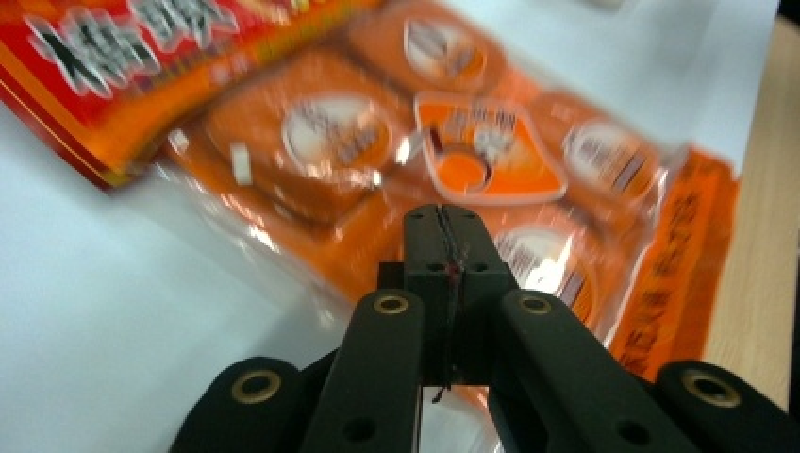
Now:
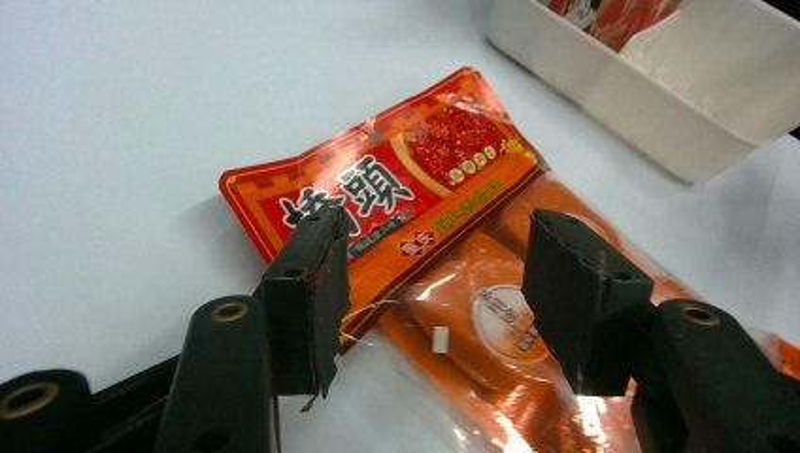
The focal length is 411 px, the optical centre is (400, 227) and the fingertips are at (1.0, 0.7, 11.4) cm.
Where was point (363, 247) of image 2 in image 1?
[163, 84]
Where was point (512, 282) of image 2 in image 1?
[346, 90]
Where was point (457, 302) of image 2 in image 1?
[267, 123]
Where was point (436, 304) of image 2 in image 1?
[240, 127]
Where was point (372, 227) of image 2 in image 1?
[178, 63]
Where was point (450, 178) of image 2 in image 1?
[290, 7]
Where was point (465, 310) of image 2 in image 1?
[275, 131]
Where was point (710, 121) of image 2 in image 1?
out of view
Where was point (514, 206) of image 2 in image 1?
[367, 24]
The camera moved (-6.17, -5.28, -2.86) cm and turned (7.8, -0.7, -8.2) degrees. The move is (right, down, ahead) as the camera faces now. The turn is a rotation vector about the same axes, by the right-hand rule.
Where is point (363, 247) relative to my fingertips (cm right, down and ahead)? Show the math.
In image 1: (163, 84)
Lens distortion: small
Without the rotation = (163, 84) rotated by (-7.8, 0.7, 8.2) degrees = (197, 115)
Disparity in x = 197 - 363 = -166 px
Pixels from centre = 197 - 400 = -203 px
Depth = (focal length * move right - pixels from centre * move ahead) / disparity = (411 * (-6.17) - (-203) * (-2.86)) / (-166) = (-2535.87 - 580.58) / (-166) = -3116.45 / (-166) = 18.8 cm
Right of the camera = (x - centre x) * depth / focal length = (363 - 400) * 18.8 / 411 = -1.7 cm
Down from the camera = (y - centre y) * depth / focal length = (247 - 227) * 18.8 / 411 = 0.9 cm
From the fingertips = (right, down, depth) - fingertips = (-1.7, 0.9, 18.8) - (1.0, 0.7, 11.4) = (-2.7, 0.2, 7.4) cm
Between the fingers? no
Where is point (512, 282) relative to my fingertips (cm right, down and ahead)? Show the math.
In image 1: (346, 90)
Lens distortion: small
Without the rotation = (346, 90) rotated by (-7.8, 0.7, 8.2) degrees = (368, 144)
Disparity in x = 368 - 512 = -144 px
Pixels from centre = 368 - 400 = -32 px
Depth = (focal length * move right - pixels from centre * move ahead) / disparity = (411 * (-6.17) - (-32) * (-2.86)) / (-144) = (-2535.87 - 91.52) / (-144) = -2627.39 / (-144) = 18.2 cm
Right of the camera = (x - centre x) * depth / focal length = (512 - 400) * 18.2 / 411 = 5.0 cm
Down from the camera = (y - centre y) * depth / focal length = (282 - 227) * 18.2 / 411 = 2.4 cm
From the fingertips = (right, down, depth) - fingertips = (5.0, 2.4, 18.2) - (1.0, 0.7, 11.4) = (4.0, 1.7, 6.8) cm
Between the fingers? no
